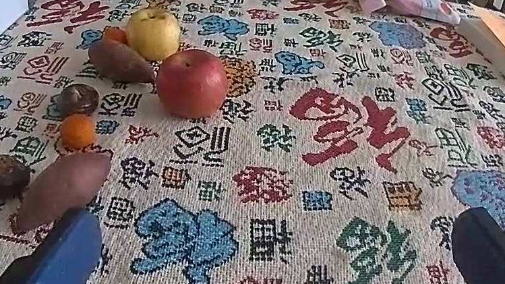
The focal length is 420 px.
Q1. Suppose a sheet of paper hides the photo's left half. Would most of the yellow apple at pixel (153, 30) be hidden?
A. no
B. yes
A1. B

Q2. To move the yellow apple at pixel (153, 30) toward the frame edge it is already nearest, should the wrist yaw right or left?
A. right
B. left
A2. A

